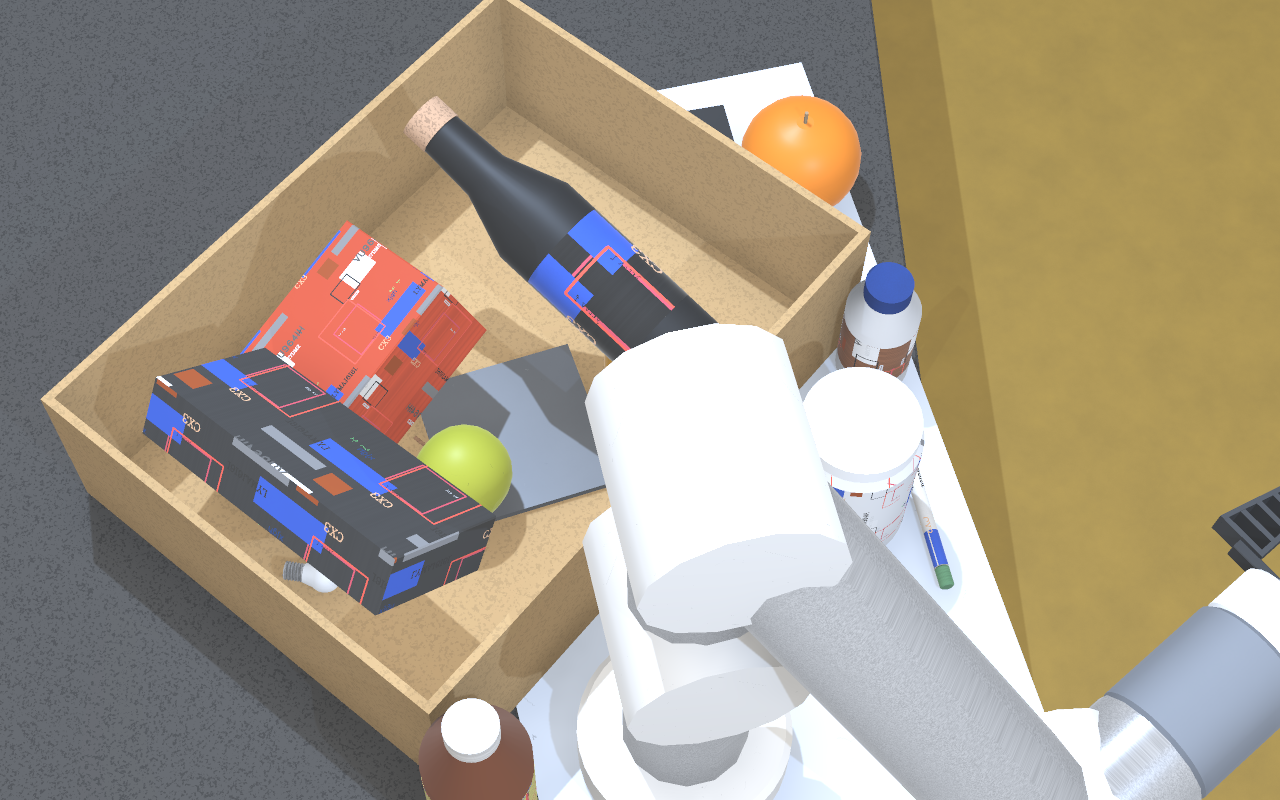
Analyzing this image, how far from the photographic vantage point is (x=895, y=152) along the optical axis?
7.629 feet

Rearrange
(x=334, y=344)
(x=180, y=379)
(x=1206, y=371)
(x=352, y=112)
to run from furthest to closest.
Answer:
(x=1206, y=371)
(x=352, y=112)
(x=334, y=344)
(x=180, y=379)

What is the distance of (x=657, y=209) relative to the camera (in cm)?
136.2

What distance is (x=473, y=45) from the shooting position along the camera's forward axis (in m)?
1.311

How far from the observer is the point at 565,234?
116.6 centimetres

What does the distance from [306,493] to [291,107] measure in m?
0.435

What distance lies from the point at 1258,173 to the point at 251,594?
155.0 centimetres

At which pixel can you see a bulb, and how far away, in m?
[307,576], 1.209 m

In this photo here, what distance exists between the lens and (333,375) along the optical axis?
1179 millimetres

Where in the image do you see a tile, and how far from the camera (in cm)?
(528, 425), 127.4 cm

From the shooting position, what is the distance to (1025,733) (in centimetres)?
96.5

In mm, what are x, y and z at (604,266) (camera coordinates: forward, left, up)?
(1165, 21, 78)

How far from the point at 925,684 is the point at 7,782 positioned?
56.4 cm

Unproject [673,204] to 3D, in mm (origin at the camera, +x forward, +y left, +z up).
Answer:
(1343, -23, 131)

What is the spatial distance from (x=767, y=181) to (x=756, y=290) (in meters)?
0.109

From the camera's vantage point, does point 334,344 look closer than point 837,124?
Yes

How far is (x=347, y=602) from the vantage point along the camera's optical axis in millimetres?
1218

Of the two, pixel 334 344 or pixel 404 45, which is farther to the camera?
pixel 404 45

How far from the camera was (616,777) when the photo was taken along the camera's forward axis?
113.4cm
